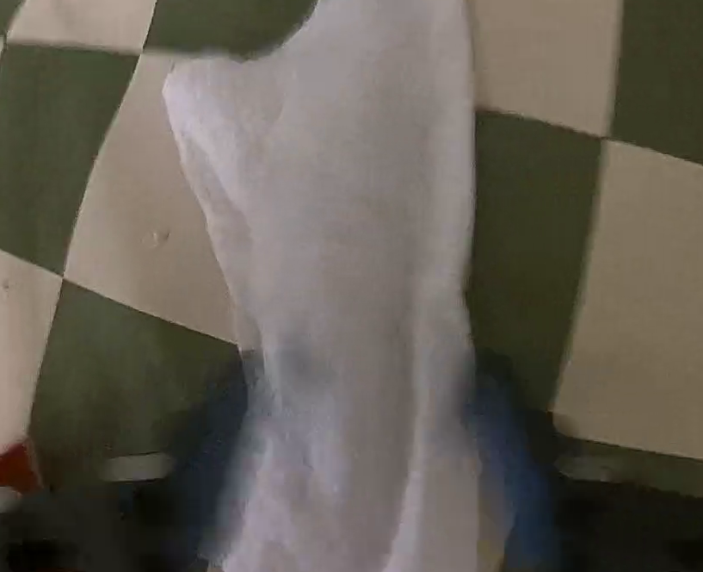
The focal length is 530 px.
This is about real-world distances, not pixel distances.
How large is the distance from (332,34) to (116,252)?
9.8 centimetres

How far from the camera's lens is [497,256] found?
0.455ft

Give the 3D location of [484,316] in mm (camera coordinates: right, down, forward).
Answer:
(35, 8, 138)

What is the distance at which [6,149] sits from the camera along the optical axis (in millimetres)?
172

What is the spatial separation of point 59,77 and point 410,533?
0.197 metres

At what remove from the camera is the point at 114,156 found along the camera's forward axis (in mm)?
161

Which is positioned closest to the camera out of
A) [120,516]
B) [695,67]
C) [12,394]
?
[120,516]

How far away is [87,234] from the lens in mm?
161

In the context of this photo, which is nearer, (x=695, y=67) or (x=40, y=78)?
(x=695, y=67)

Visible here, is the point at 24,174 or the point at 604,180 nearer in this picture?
the point at 604,180

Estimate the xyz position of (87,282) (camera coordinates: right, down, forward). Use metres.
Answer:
(-0.087, 0.000, 0.160)

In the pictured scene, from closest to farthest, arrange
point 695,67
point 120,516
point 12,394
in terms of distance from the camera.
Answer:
point 120,516 < point 695,67 < point 12,394

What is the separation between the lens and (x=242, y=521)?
137 millimetres

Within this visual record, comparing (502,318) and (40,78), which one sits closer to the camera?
(502,318)

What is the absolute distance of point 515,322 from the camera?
0.137 meters

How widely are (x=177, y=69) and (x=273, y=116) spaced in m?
0.037

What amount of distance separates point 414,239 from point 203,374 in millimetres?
72

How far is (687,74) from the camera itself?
0.427 feet

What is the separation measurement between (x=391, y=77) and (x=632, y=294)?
0.308ft

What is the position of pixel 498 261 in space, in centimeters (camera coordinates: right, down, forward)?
(3.9, -0.6, 13.9)

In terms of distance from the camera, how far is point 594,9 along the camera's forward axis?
0.447 feet

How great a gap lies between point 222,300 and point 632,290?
0.116 meters

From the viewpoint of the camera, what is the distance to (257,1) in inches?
6.12
